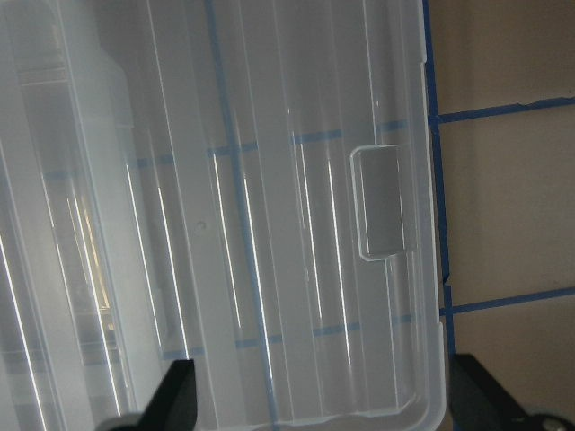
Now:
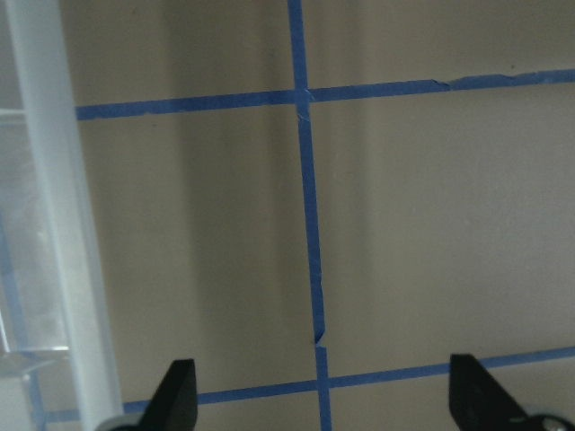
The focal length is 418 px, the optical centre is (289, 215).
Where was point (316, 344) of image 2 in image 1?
[444, 283]
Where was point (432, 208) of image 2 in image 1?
[520, 187]
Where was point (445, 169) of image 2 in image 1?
[527, 161]
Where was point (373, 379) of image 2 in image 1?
[482, 306]
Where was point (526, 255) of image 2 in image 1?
out of view
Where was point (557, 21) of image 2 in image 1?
out of view
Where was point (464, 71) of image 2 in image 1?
[538, 97]
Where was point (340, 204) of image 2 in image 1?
[459, 188]
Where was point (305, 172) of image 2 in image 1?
[437, 168]
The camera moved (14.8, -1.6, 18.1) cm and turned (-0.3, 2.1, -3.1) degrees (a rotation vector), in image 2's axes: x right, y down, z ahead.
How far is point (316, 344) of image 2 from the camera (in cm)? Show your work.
Match in image 1: (444, 283)
Lens distortion: small
Without the rotation = (444, 283) rotated by (0.3, -2.1, 3.1) degrees = (423, 288)
Parallax in x = 423 - 316 = 107 px
Pixels from centre = 423 - 289 = 134 px
Depth = (focal length * move right - pixels from centre * move ahead) / parallax = (418 * 14.8 - 134 * 18.1) / 107 = (6186.4 - 2425.4) / 107 = 3761 / 107 = 35.1 cm
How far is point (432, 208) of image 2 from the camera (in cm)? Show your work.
Match in image 1: (520, 187)
Lens distortion: small
Without the rotation = (520, 187) rotated by (0.3, -2.1, 3.1) degrees = (502, 197)
Parallax in x = 502 - 432 = 70 px
Pixels from centre = 502 - 289 = 213 px
Depth = (focal length * move right - pixels from centre * move ahead) / parallax = (418 * 14.8 - 213 * 18.1) / 70 = (6186.4 - 3855.3) / 70 = 2331.1 / 70 = 33.3 cm
